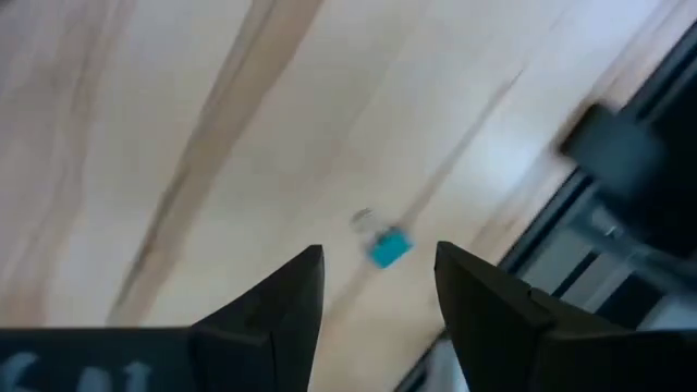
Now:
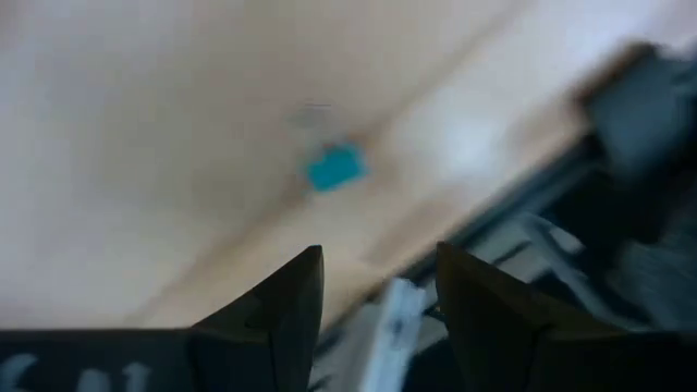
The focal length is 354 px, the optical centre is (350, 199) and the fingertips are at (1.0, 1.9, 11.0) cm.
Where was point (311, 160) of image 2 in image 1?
[371, 247]
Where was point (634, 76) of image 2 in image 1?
[592, 124]
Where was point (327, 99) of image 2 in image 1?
[376, 203]
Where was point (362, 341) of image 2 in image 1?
[444, 374]
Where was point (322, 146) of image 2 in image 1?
[377, 235]
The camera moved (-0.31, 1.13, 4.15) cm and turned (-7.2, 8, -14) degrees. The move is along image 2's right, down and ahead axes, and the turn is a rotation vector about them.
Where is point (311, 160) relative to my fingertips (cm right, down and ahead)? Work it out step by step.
In image 1: (371, 247)
Lens distortion: small
Corrected for the turn = (371, 247) rotated by (7.2, -8, 14) degrees = (315, 200)
Shift in y = 200 - 160 = 40 px
Pixels from centre = 200 - 199 = 1 px
Depth = (focal length * move down - pixels from centre * move ahead) / shift = (354 * 1.13 - 1 * 4.15) / 40 = (400.02 - 4.15) / 40 = 395.87 / 40 = 9.9 cm
Right of the camera = (x - centre x) * depth / focal length = (311 - 350) * 9.9 / 354 = -1.1 cm
Down from the camera = (y - centre y) * depth / focal length = (160 - 199) * 9.9 / 354 = -1.1 cm
Offset = (right, down, depth) - fingertips = (-1.1, -1.1, 9.9) - (1.0, 1.9, 11.0) = (-2.1, -3.0, -1.1) cm
Would closing now pinch that exact spot? no
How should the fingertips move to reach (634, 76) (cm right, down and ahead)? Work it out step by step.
In image 1: (592, 124)
Lens distortion: small
Corrected for the turn = (592, 124) rotated by (7.2, -8, 14) degrees = (545, 137)
Shift in x = 545 - 634 = -89 px
Pixels from centre = 545 - 350 = 195 px
Depth = (focal length * move right - pixels from centre * move ahead) / shift = (354 * (-0.31) - 195 * 4.15) / (-89) = (-109.74 - 809.25) / (-89) = -918.99 / (-89) = 10.3 cm
Right of the camera = (x - centre x) * depth / focal length = (634 - 350) * 10.3 / 354 = 8.3 cm
Down from the camera = (y - centre y) * depth / focal length = (76 - 199) * 10.3 / 354 = -3.6 cm
Offset = (right, down, depth) - fingertips = (8.3, -3.6, 10.3) - (1.0, 1.9, 11.0) = (7.3, -5.5, -0.7) cm
Would closing now pinch that exact spot? no
